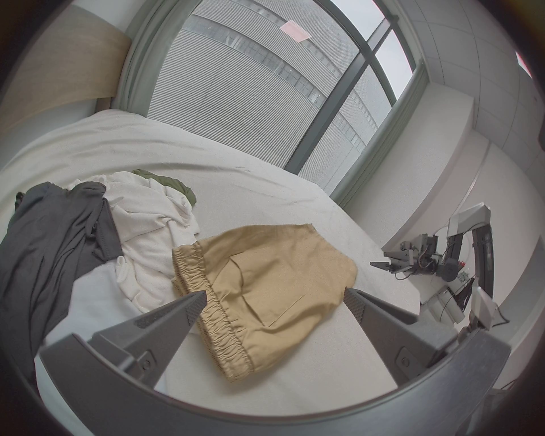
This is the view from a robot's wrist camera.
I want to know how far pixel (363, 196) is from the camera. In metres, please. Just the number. 1.9
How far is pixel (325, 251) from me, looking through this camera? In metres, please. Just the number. 0.5
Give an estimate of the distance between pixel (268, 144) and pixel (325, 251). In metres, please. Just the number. 1.2
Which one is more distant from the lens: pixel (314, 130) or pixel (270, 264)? pixel (314, 130)
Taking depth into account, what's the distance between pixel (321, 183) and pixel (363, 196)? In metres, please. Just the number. 0.7
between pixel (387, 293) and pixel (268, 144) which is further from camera pixel (268, 144)
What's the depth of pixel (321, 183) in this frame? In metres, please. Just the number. 1.7
